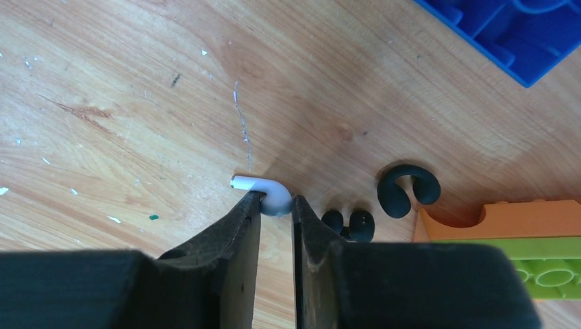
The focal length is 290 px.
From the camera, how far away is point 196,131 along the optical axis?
0.424 feet

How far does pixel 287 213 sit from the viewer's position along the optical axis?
15.4 cm

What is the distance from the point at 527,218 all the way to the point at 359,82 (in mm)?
96

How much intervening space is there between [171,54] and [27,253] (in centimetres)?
9.2

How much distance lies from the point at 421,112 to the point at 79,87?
0.458ft

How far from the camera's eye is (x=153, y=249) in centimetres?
18.6

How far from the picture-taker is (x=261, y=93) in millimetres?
116

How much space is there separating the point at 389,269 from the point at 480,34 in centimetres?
5.8

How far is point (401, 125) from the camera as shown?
0.120 m

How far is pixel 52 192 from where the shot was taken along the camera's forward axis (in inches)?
6.33

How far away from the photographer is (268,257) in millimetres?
182

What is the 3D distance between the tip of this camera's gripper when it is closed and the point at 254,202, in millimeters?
14

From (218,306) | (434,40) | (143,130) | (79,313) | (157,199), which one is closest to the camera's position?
(79,313)

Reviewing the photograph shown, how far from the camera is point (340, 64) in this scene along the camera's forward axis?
0.351ft

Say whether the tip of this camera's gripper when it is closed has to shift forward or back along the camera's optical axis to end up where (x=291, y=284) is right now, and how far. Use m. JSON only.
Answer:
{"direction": "forward", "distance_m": 0.048}

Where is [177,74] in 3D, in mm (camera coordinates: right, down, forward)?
(-43, -34, 114)

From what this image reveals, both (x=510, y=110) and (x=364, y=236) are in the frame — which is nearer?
(x=510, y=110)

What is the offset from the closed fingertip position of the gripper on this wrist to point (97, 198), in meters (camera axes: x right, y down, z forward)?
(-0.099, 0.002, 0.011)

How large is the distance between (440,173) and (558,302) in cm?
14.4

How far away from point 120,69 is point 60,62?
2.4 centimetres

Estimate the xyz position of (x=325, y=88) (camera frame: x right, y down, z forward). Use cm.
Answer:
(1.4, -2.8, 11.3)

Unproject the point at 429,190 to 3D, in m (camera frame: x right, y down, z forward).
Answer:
(0.062, 0.012, 0.128)

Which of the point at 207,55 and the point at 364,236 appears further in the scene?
the point at 364,236

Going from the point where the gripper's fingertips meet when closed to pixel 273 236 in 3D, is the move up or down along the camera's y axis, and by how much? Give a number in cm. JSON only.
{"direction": "down", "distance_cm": 2.4}

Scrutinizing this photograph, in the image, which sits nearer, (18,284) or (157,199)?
(18,284)

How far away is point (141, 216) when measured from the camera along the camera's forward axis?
0.167 m

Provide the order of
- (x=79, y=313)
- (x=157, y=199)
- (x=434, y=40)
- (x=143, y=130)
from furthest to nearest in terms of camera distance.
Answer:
(x=157, y=199), (x=143, y=130), (x=434, y=40), (x=79, y=313)
